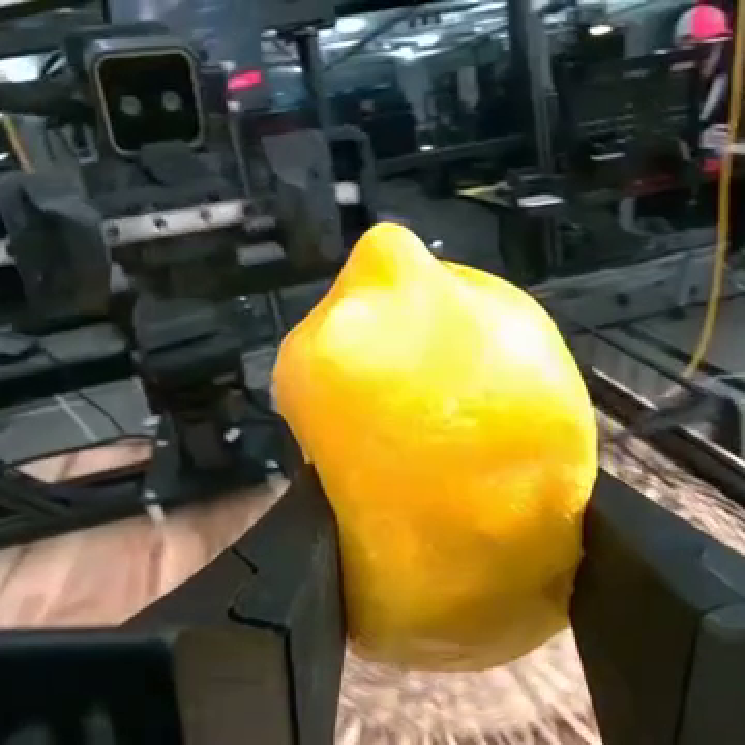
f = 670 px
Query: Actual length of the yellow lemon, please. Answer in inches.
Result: 2.6 in
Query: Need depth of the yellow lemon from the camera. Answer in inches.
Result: 3.4 in
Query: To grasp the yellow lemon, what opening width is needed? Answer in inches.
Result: 1.5 in
